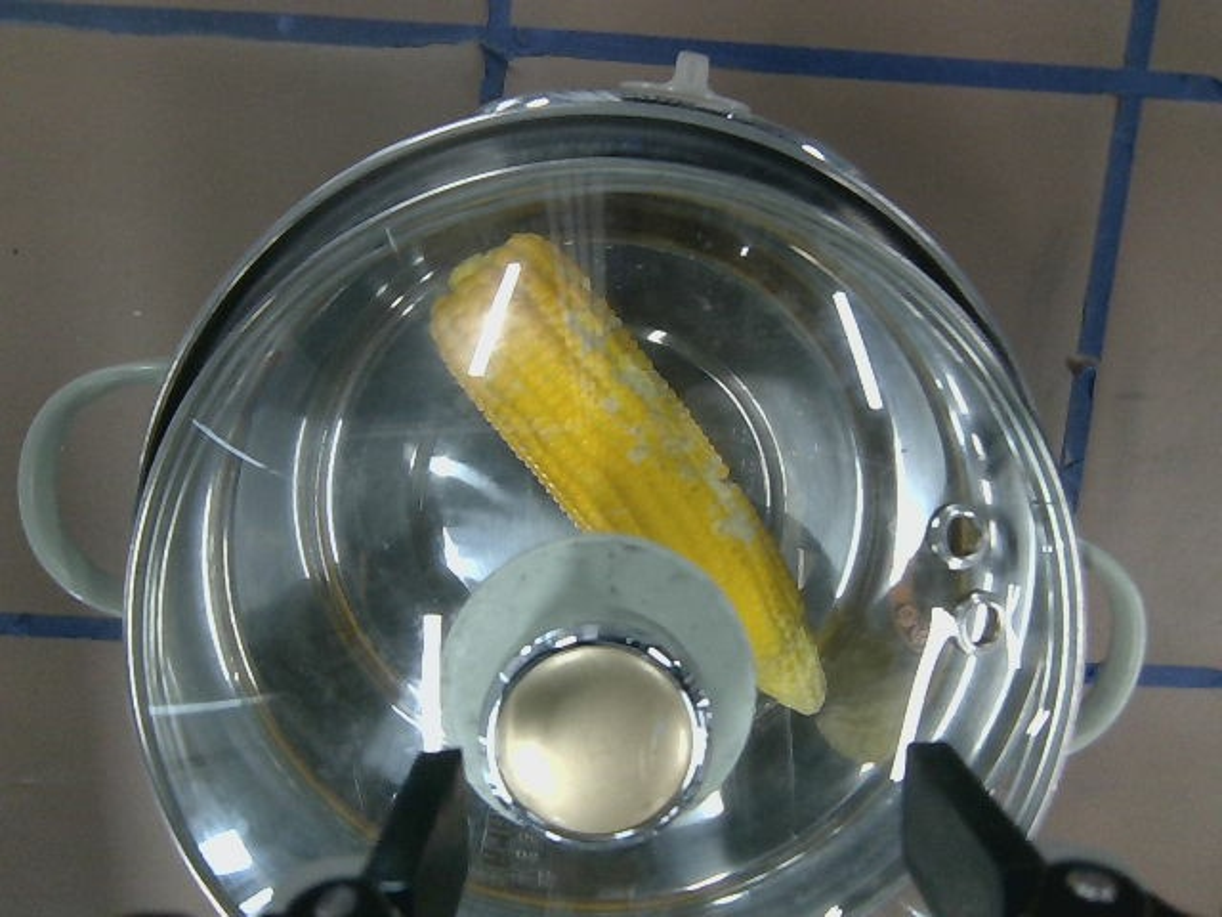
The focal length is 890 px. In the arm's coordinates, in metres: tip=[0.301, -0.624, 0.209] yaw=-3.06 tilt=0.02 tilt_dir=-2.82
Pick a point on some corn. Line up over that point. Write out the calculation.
Corn: pixel (531, 344)
Where the gripper would land: (676, 758)
Error right in the image ≈ -0.033 m
Error up in the image ≈ 0.081 m
Image right, in the arm's axes = (cos(yaw), sin(yaw)) = (cos(-3.06), sin(-3.06)) = (-0.997, -0.082)
Image up, in the arm's axes = (-sin(yaw), cos(yaw)) = (0.082, -0.997)
Move = error right * image right + error up * image up = -0.033 * (-0.997, -0.082) + 0.081 * (0.082, -0.997) = (0.040, -0.078) m
Target = tip + move = (0.301, -0.624) + (0.040, -0.078) = (0.341, -0.702) m
Length of the move = sqrt(0.040^2 + (-0.078)^2) = 0.088 m
Lined up to begin with (within 0.02 m)? 0.088 >= 0.02, so no
